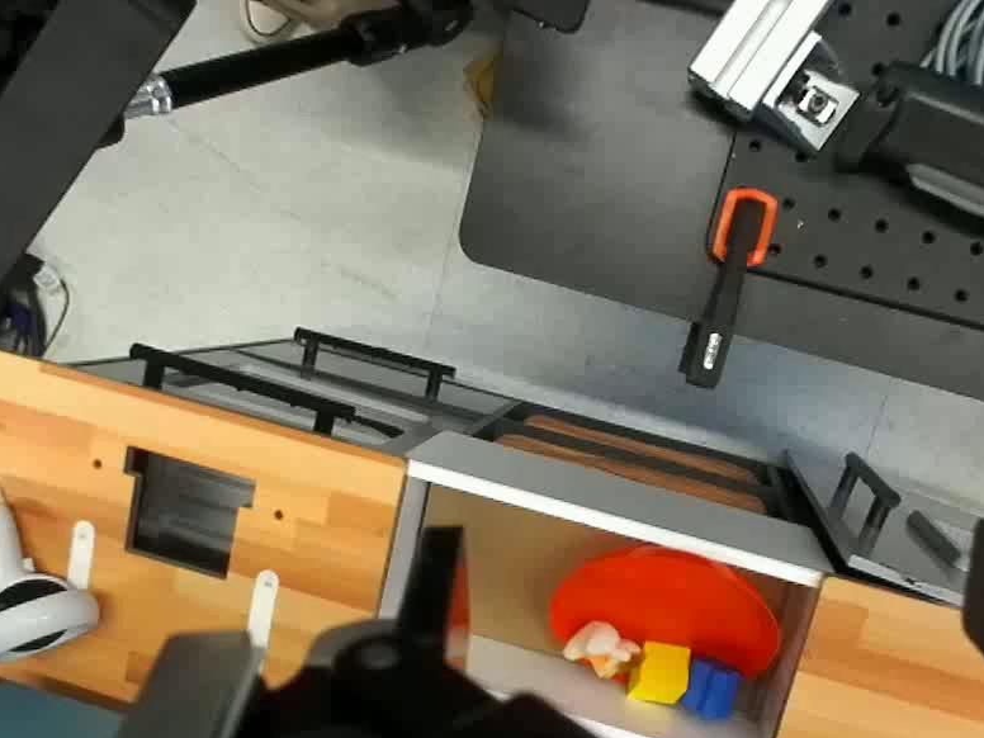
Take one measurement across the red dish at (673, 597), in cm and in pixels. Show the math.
Real size ≈ 18.2 cm
Edge pixels: (559, 586), (777, 625)
Size in pixels = √((777 - 559)² + (625 - 586)²) = 221 px
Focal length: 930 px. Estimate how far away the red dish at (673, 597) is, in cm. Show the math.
Distance from the camera = focal length · real size / size in pixels = 930 · 18.2 / 221 = 76.6 cm
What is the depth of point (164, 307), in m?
1.44
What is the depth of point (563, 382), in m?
1.36
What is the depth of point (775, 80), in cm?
49.4
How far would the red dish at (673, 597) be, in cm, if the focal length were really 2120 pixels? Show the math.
Distance from the camera = focal length · real size / size in pixels = 2120 · 18.2 / 221 = 174.6 cm
